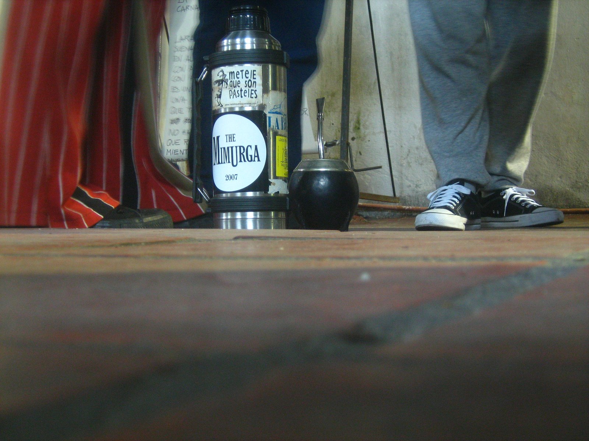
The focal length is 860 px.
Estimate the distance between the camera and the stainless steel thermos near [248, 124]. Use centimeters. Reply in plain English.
About 119.6 cm.
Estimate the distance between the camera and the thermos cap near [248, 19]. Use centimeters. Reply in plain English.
About 121.4 cm.
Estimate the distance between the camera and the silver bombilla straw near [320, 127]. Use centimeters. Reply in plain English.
About 126.8 cm.
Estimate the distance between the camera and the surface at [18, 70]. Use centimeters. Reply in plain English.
About 113.4 cm.
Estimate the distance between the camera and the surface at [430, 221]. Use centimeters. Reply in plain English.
About 110.1 cm.
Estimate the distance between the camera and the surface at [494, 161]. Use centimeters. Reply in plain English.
About 126.2 cm.
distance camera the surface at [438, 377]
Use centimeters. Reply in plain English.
I'd say 50.2 cm.
